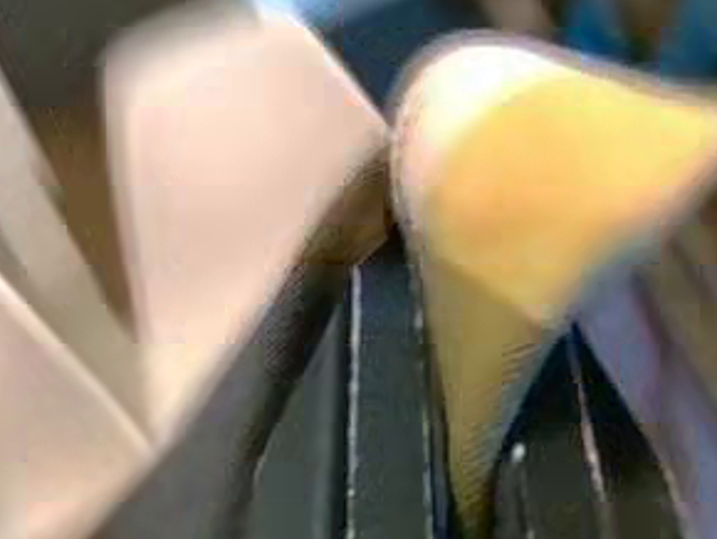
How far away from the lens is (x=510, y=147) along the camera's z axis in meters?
0.08

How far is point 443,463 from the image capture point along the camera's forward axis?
0.236 ft

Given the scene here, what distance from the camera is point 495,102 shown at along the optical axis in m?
0.09

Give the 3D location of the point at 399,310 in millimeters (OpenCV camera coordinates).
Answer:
(3, 3, 81)

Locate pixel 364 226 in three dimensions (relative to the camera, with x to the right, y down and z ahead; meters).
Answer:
(0.001, -0.004, 0.091)

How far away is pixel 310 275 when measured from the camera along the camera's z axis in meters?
0.09

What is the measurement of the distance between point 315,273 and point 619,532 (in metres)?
0.04

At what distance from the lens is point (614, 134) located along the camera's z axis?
81 millimetres

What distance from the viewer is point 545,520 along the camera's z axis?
68mm

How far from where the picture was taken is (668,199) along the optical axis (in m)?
0.08

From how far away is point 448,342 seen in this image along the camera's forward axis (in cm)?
7.7

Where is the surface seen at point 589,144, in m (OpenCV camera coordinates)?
(0.019, -0.010, 0.080)

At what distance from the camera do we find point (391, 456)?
0.07 meters
